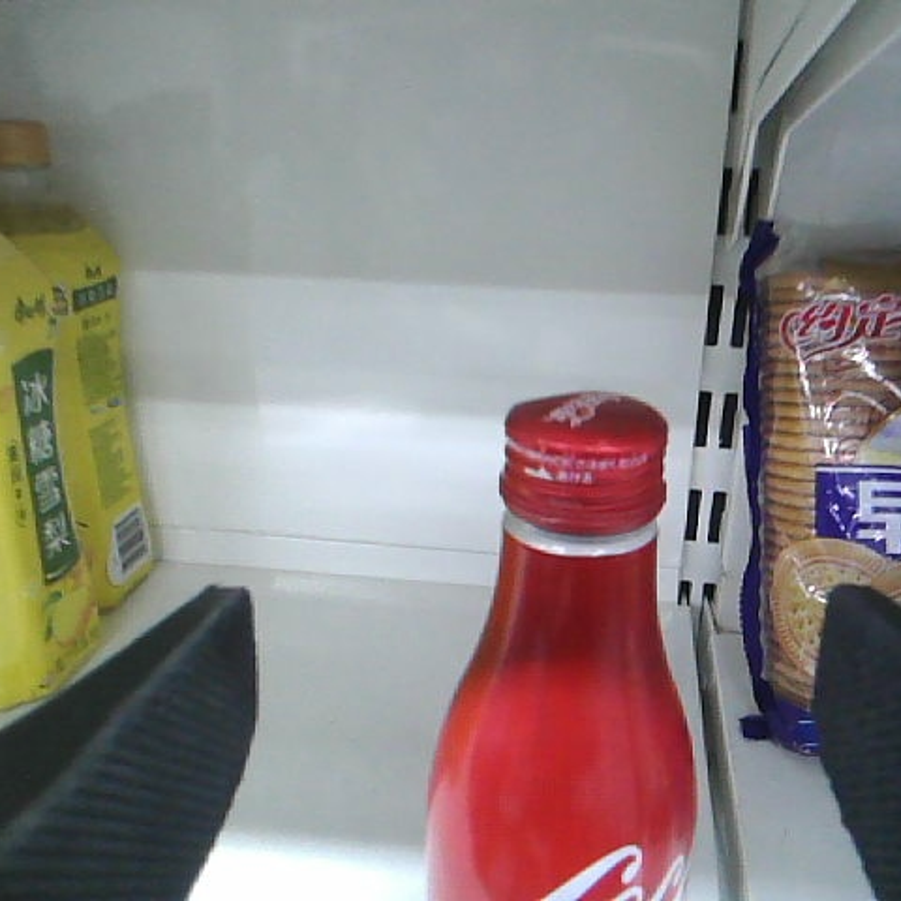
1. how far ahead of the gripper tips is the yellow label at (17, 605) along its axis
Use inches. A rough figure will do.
8 in
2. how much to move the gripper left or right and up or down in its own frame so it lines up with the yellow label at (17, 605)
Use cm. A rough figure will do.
19 cm left, 12 cm down
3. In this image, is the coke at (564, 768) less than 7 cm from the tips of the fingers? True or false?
True
